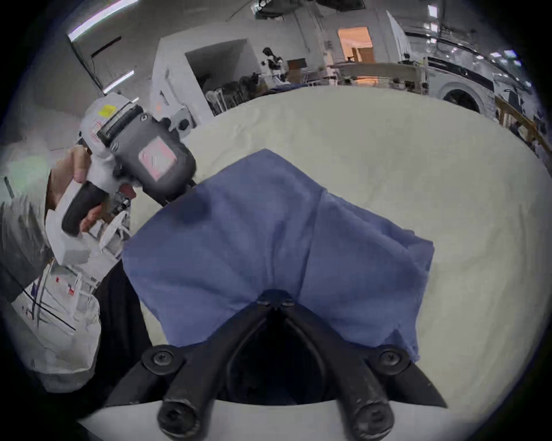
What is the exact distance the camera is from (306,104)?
416 millimetres

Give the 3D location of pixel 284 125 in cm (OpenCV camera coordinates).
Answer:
(1.8, -21.0, 32.4)

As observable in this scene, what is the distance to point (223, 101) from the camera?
3.36 metres

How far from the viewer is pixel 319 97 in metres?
0.48

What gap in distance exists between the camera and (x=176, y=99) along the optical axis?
3.20 meters

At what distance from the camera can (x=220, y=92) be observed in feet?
10.49

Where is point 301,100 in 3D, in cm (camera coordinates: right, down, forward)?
(9.1, -42.9, 47.9)

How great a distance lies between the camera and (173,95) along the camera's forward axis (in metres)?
3.09

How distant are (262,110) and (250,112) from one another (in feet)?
0.27

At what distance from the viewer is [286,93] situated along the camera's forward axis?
69.4cm

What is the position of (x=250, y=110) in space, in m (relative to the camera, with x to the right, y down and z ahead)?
(-0.105, -0.451, 0.567)

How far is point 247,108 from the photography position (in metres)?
0.63

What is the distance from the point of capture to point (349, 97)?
409 mm
